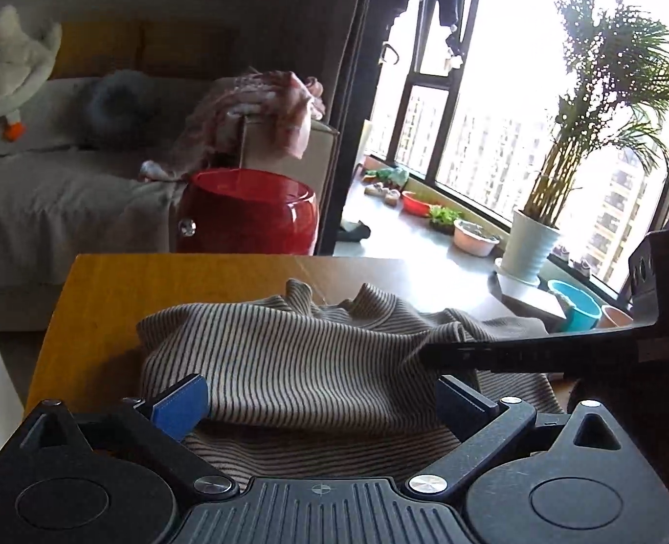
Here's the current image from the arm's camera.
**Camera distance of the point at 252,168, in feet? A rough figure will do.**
~3 ft

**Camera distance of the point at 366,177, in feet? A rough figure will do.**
~12 ft

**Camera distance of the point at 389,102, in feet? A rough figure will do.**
~12 ft

